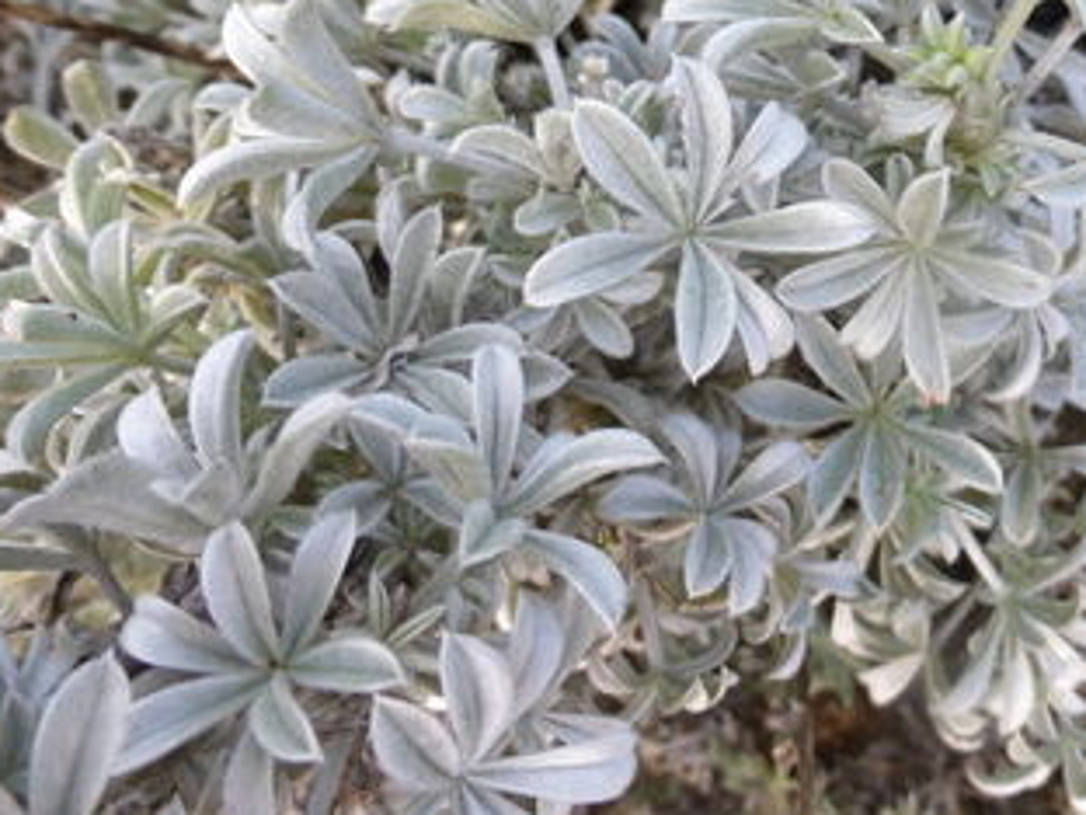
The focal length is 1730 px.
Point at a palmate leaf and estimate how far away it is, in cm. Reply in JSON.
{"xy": [694, 221], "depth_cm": 23.7}
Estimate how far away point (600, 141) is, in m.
0.230
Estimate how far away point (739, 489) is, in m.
0.259
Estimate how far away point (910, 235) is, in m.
0.239
